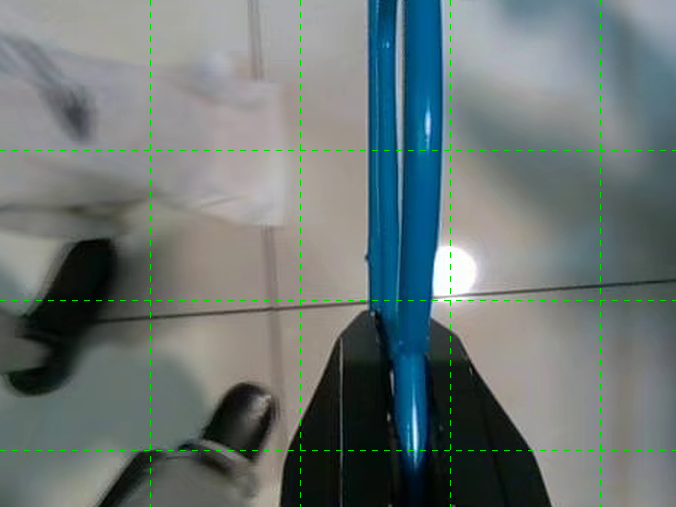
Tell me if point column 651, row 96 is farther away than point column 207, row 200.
Yes
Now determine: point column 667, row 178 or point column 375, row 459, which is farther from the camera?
point column 667, row 178
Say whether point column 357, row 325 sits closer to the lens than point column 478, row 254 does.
Yes
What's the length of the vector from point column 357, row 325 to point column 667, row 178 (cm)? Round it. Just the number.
84
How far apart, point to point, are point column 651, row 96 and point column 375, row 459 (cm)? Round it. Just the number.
87
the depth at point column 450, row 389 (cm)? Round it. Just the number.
8
